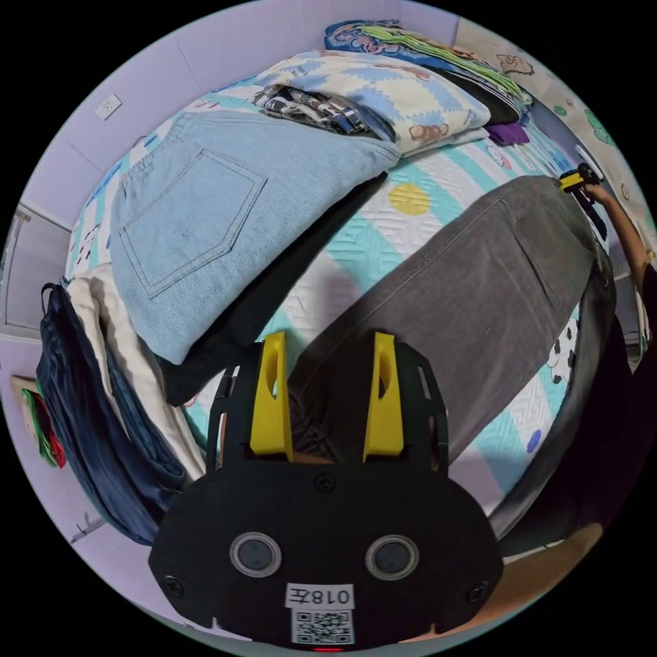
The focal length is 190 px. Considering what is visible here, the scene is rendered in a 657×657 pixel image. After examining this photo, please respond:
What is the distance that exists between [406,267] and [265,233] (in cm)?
18.2

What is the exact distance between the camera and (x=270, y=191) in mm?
179

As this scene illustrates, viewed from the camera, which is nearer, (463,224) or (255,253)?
(255,253)

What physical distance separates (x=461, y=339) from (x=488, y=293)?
0.091 meters

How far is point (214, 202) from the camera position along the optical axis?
0.176m

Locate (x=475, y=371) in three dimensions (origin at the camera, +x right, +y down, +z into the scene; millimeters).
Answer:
(200, 52, 218)

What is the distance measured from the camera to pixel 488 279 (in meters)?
0.227

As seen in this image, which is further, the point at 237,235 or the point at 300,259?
the point at 300,259

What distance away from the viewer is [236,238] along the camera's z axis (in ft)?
0.582

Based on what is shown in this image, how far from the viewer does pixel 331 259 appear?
24.9cm

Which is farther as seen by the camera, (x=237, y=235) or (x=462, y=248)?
(x=462, y=248)

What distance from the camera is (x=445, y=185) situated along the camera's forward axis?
0.255 metres

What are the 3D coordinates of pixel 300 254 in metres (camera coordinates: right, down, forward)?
(-0.038, -0.099, 0.229)

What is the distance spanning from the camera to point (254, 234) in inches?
7.11

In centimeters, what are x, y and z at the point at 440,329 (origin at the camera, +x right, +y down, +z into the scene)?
(14.2, -0.5, 22.5)

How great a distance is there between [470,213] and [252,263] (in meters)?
0.362

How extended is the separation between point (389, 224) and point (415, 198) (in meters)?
0.083

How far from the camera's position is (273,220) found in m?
0.182

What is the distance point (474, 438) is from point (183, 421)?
42.0cm

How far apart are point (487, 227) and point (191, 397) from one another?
524mm

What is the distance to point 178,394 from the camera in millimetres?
186
